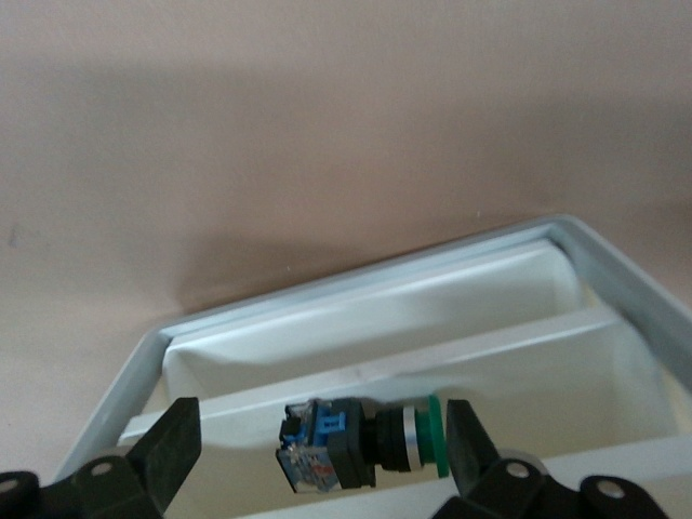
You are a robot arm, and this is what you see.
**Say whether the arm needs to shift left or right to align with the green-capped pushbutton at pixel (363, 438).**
Hmm, right.

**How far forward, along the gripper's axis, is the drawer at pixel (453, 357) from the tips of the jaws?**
3.0 cm in the pointing direction.

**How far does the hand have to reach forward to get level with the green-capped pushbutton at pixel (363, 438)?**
Something like 2.7 cm.

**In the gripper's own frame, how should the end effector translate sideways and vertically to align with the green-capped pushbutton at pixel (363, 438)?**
Move the gripper 1.7 cm right and 2.1 cm down.

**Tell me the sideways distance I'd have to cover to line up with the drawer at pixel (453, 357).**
5.8 cm right, roughly.

